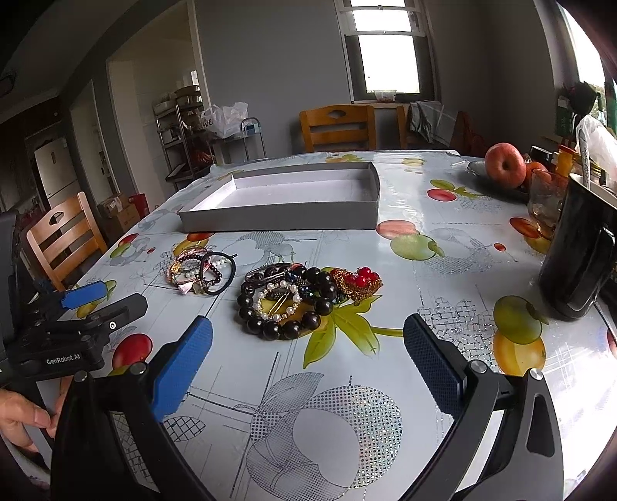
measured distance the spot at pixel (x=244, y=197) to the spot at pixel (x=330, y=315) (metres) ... 0.327
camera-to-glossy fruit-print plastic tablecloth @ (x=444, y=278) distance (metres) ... 0.192
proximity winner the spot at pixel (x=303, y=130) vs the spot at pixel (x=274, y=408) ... spot at pixel (x=274, y=408)
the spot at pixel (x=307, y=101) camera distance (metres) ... 1.188
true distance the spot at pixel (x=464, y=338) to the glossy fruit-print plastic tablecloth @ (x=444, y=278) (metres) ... 0.069
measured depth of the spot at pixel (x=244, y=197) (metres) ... 0.436
